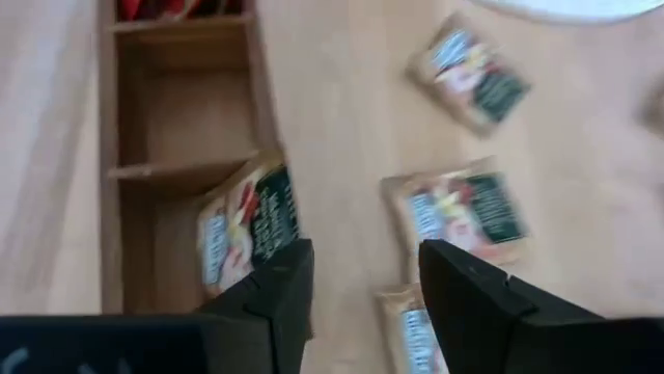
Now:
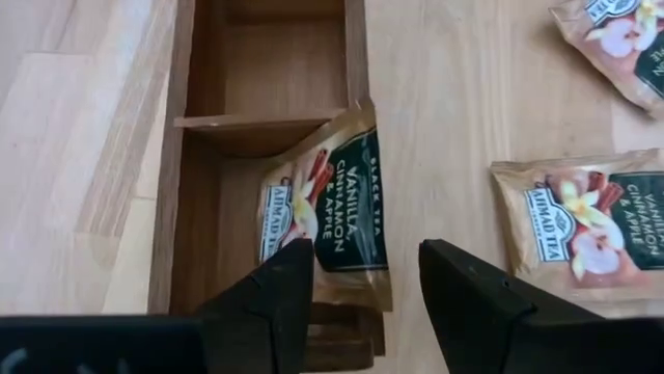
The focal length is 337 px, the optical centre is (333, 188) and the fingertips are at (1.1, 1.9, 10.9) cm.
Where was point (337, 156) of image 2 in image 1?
[261, 185]
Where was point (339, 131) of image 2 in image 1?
[260, 166]
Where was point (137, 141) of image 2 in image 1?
[57, 191]
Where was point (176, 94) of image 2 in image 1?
[108, 147]
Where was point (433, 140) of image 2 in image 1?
[334, 165]
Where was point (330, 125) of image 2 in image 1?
[251, 162]
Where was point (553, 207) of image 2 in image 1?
[428, 207]
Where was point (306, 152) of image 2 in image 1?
[236, 185]
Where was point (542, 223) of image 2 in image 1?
[421, 221]
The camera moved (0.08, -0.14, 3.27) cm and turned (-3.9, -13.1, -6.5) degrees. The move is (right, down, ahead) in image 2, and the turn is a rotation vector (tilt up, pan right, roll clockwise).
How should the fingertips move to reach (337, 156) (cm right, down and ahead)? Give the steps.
In image 1: (261, 185)
Lens distortion: small
Corrected for the turn = (261, 185) rotated by (3.9, 13.1, 6.5) degrees = (341, 159)
Parallax in x = 341 - 337 = 4 px, too small to triangulate
Estimated depth ≈ 11.7 cm
Right of the camera = (x - centre x) × depth / focal length = (337 - 333) × 11.7 / 337 = 0.1 cm
Down from the camera = (y - centre y) × depth / focal length = (156 - 188) × 11.7 / 337 = -1.1 cm
From the fingertips = (right, down, depth) - fingertips = (0.1, -1.1, 11.7) - (1.1, 1.9, 10.9) = (-1.0, -3.0, 0.8) cm
If I closed now, would that point be between the fingertips? no
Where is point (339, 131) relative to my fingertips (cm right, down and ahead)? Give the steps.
In image 1: (260, 166)
Lens distortion: small, but there's too little parallax to triangulate reliably
Estimated depth ≈ 12.0 cm
Right of the camera = (x - centre x) × depth / focal length = (339 - 333) × 12.0 / 337 = 0.2 cm
Down from the camera = (y - centre y) × depth / focal length = (131 - 188) × 12.0 / 337 = -2.0 cm
From the fingertips = (right, down, depth) - fingertips = (0.2, -2.0, 12.0) - (1.1, 1.9, 10.9) = (-0.9, -3.9, 1.1) cm
If I closed now, would that point be between the fingertips? no
